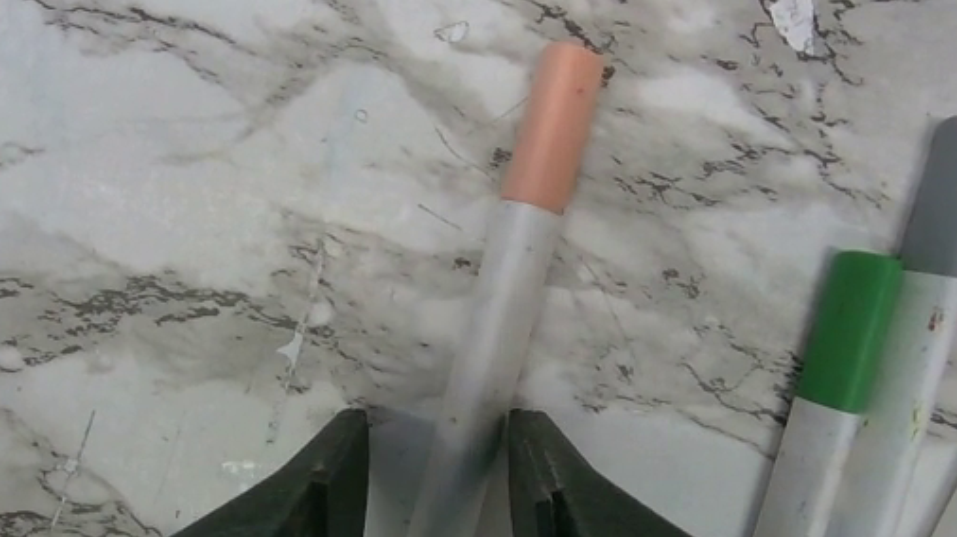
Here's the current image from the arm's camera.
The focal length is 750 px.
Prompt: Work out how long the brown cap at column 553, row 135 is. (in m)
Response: 0.030 metres

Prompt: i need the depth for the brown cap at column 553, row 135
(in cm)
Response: 14.1 centimetres

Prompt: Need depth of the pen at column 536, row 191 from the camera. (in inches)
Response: 5.7 inches

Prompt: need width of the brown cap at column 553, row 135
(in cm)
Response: 1.2 centimetres

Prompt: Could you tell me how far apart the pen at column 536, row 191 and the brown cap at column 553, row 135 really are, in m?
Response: 0.011 metres

